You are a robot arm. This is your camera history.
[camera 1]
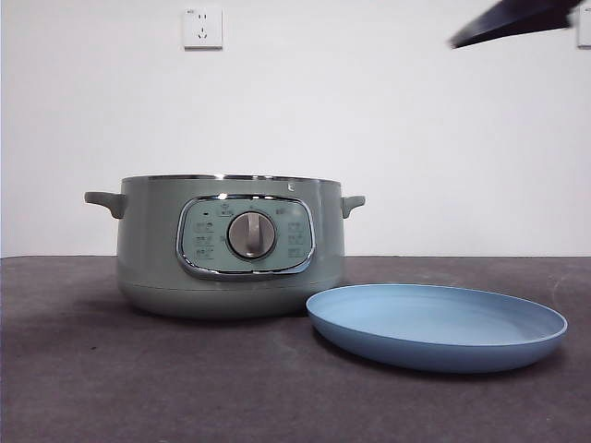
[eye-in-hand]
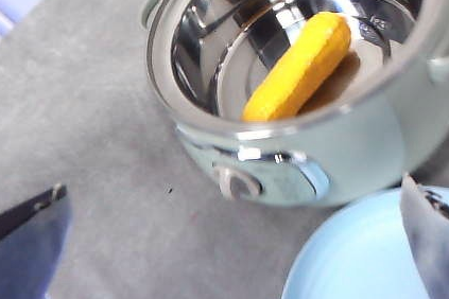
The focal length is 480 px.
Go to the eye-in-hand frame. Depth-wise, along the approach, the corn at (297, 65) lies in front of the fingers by 26.1 cm.
